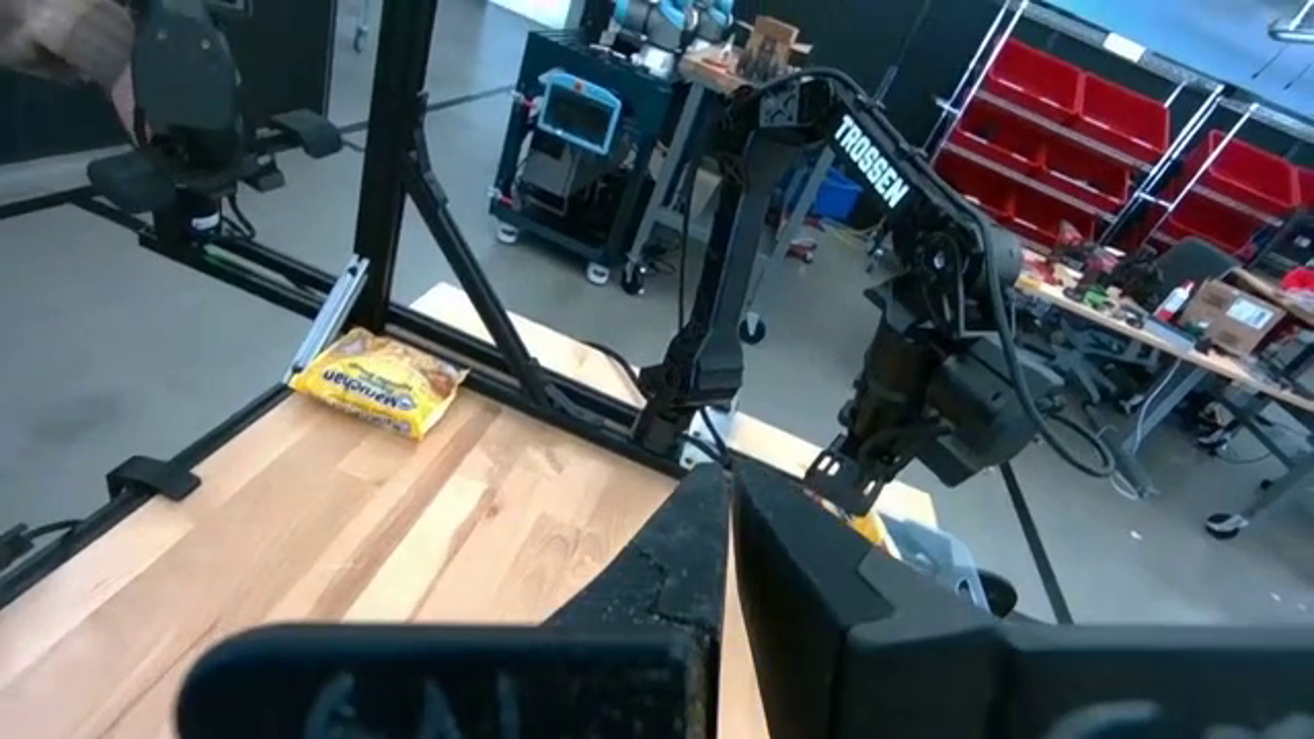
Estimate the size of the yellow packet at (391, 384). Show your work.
Real size ~ 13.7 cm
Opposite edges: (322, 354), (446, 409)
Apparent size = sqrt((446 - 322)**2 + (409 - 354)**2) = 136 px
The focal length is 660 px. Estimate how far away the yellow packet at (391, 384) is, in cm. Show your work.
Depth = focal length * real size / apparent size = 660 * 13.7 / 136 = 66.5 cm
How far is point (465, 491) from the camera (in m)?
0.638
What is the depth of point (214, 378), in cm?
173.2
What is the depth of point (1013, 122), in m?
3.923
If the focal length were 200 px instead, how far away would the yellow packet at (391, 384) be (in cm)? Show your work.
Depth = focal length * real size / apparent size = 200 * 13.7 / 136 = 20.1 cm
